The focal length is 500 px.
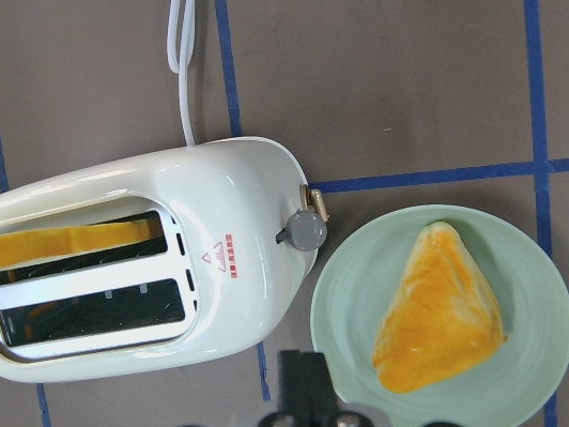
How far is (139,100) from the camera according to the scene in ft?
1.44

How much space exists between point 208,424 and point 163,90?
31.7 centimetres

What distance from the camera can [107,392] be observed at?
0.50m

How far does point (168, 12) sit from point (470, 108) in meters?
0.26

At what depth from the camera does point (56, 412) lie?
1.683ft

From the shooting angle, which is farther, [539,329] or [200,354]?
[539,329]

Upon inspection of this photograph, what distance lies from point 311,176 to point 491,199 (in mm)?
143

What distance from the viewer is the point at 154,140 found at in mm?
442

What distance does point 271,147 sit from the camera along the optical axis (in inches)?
14.71

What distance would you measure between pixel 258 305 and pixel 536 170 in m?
0.25

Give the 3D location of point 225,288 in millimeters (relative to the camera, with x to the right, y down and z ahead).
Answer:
(-33, 42, 279)

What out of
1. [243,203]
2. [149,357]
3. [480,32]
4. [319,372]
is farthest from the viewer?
[480,32]

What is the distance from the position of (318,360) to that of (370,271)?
0.28 m

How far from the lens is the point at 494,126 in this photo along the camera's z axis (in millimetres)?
389

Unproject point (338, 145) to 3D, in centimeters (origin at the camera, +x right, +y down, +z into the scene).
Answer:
(4.5, -5.7, 41.3)

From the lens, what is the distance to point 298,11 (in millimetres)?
402

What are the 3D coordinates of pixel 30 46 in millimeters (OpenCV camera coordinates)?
(-236, -155, 450)

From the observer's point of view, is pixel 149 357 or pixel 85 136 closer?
pixel 149 357

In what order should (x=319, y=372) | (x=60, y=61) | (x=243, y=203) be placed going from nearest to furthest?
(x=319, y=372), (x=243, y=203), (x=60, y=61)

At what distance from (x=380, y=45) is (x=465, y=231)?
6.35 inches

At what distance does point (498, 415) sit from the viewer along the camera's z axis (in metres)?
0.41

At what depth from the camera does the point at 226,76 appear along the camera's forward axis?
0.42 meters

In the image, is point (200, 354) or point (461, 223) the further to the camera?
point (461, 223)
